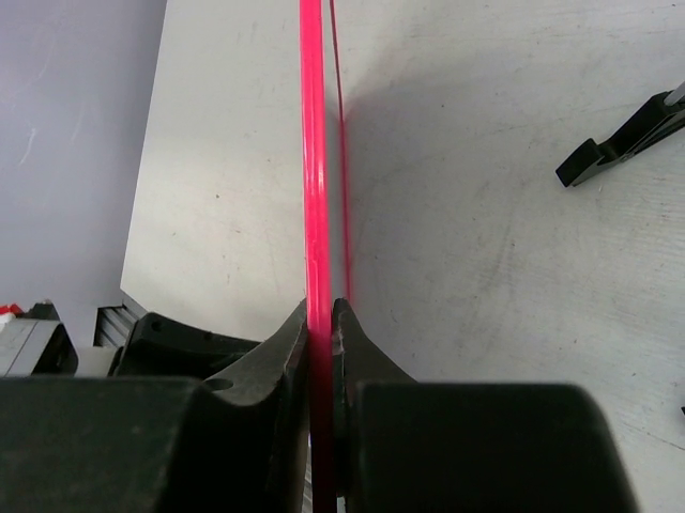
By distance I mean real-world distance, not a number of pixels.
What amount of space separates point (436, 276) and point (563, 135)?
131 millimetres

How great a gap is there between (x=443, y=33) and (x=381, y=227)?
163mm

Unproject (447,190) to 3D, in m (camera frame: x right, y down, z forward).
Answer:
(0.082, -0.056, 0.326)

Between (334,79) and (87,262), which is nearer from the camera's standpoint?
(334,79)

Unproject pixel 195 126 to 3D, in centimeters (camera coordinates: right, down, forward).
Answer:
(-20.6, -19.1, 58.4)

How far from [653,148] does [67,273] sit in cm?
80.4

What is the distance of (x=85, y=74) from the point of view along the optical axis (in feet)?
2.12

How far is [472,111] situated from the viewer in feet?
1.03

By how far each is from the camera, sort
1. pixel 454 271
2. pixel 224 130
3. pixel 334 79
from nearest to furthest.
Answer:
pixel 454 271, pixel 334 79, pixel 224 130

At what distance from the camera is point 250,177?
19.45 inches

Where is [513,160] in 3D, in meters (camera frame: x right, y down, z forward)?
(0.120, -0.072, 0.294)

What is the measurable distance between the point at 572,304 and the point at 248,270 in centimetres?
33.9

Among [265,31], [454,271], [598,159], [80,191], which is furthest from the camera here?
[80,191]

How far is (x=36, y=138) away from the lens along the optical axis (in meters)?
0.63

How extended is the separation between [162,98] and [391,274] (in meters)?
0.52

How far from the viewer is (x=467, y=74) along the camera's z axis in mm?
319

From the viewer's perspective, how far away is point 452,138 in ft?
1.07

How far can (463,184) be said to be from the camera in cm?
31.7

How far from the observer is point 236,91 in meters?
0.52

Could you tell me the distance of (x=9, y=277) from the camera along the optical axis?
64.8 centimetres

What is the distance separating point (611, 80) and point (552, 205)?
0.08m

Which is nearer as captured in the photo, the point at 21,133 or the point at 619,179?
the point at 619,179

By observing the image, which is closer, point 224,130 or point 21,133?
point 224,130
